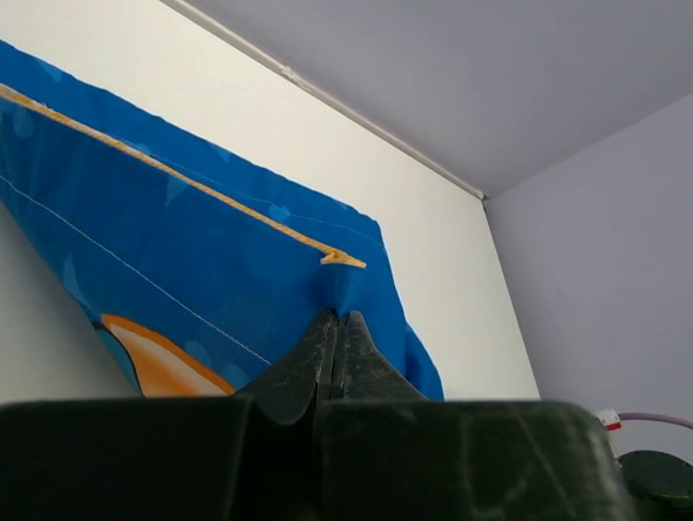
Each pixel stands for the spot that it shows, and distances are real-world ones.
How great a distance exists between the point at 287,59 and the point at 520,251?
23.04 inches

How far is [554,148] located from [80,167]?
0.838 meters

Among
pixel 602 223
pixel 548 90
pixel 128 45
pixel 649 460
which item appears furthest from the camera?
pixel 602 223

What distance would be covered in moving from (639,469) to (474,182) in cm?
67.3

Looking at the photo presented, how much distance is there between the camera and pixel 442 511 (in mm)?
29

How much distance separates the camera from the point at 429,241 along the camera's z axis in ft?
2.339

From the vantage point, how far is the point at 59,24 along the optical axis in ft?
1.301

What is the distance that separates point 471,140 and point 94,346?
0.703m

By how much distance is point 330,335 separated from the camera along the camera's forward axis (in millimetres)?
119

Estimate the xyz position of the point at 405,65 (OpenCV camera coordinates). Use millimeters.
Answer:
(84, -279, 656)

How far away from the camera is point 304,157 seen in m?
0.566

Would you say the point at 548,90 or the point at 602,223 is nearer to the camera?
the point at 548,90

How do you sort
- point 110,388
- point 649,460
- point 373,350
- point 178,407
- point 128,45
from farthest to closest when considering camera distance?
point 128,45 > point 649,460 > point 110,388 > point 373,350 > point 178,407

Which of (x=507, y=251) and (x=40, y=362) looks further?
(x=507, y=251)

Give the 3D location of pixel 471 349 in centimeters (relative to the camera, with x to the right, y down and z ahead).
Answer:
(18.5, 13.1, 66.9)

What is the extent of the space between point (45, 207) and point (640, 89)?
86.5 centimetres

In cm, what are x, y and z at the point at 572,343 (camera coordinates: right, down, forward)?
(40.8, 14.9, 80.8)

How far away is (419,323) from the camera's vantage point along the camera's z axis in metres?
0.596

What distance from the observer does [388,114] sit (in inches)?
29.20

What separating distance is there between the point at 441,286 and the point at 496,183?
1.254 feet

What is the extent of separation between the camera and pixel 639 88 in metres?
0.749

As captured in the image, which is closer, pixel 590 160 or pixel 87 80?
pixel 87 80

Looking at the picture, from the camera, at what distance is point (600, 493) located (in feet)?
0.096
